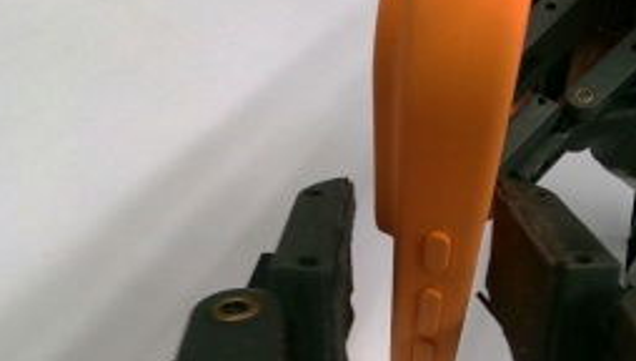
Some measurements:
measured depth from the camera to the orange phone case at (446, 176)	7.2 centimeters
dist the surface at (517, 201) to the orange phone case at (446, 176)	3.1 centimeters
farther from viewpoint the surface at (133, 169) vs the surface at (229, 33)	the surface at (229, 33)
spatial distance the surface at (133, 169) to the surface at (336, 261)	20.8 centimeters
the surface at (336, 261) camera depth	8.3 centimeters
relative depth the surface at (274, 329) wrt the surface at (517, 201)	-2.6 centimeters
